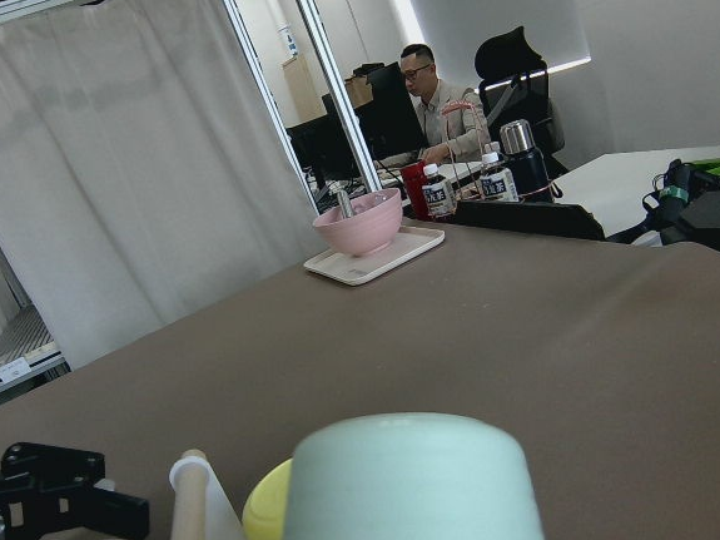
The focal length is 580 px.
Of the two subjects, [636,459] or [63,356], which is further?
[63,356]

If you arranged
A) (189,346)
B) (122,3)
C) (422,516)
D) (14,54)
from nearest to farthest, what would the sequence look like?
(422,516) → (189,346) → (14,54) → (122,3)

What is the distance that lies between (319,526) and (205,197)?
1817 mm

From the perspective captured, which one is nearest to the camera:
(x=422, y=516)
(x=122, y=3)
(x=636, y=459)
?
(x=422, y=516)

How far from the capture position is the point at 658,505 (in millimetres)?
376

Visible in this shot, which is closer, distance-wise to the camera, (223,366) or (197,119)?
(223,366)

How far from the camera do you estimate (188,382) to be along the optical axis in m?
0.90

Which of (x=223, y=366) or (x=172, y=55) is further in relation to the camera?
(x=172, y=55)

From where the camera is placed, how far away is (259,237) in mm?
1920

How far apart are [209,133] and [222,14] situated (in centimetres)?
38.0

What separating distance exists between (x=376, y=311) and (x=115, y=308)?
1165 mm

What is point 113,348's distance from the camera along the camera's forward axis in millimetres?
1765

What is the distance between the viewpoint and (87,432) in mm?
863

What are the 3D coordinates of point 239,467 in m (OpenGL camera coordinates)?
(-0.126, -0.208, -0.611)

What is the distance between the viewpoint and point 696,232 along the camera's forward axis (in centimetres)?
69.1

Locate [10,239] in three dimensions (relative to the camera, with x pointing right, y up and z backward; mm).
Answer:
(-992, 85, -1635)

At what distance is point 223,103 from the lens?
184.8 centimetres

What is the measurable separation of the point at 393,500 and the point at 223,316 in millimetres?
1103

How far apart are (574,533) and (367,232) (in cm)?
81.4

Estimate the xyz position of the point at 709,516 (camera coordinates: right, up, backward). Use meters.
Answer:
(0.212, -0.150, -0.354)

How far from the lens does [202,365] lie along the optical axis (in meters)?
0.96

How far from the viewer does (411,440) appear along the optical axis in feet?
0.39

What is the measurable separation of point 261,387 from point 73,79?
4.415 feet
